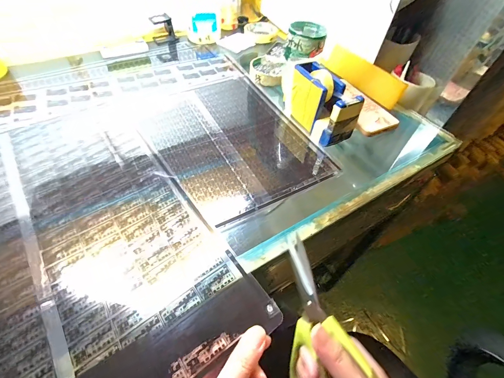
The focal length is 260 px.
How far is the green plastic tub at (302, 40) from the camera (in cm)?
43.7
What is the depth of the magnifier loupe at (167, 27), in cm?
60.9
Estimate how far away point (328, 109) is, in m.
0.378
